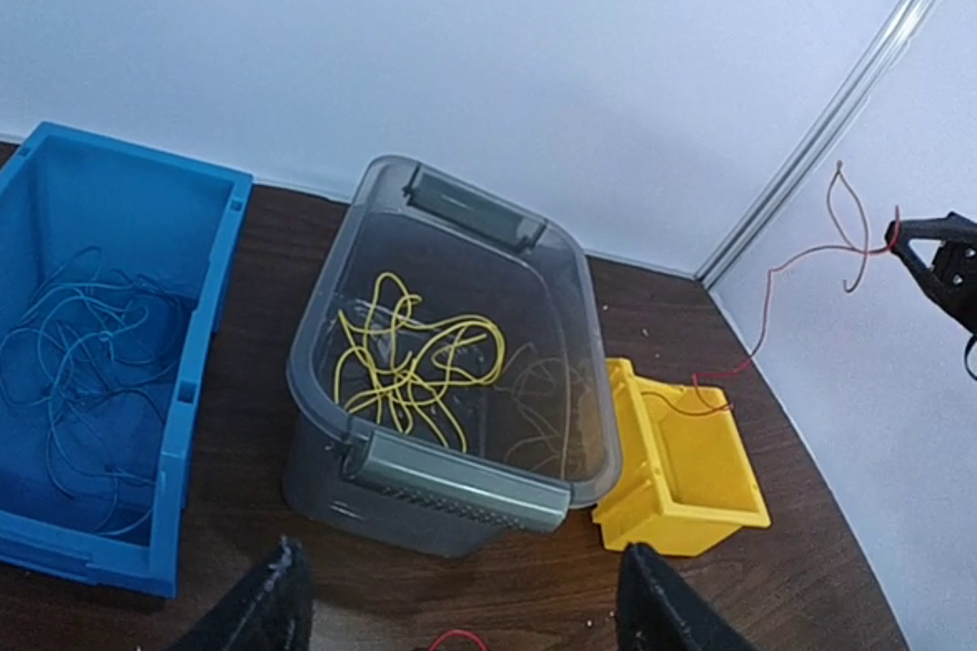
If I pad the canvas so the blue bin located at (54,433) ends up centred, which side needs no padding, left or right?
Right.

Which side of the frame, left or right, is free of the yellow bin located at (708,478)?
Left.

